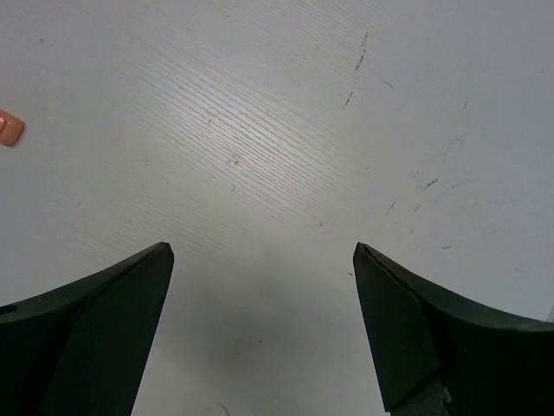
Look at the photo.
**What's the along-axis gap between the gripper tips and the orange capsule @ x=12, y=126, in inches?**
5.5 inches

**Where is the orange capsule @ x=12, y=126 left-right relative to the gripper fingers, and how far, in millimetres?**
left: 205 millimetres

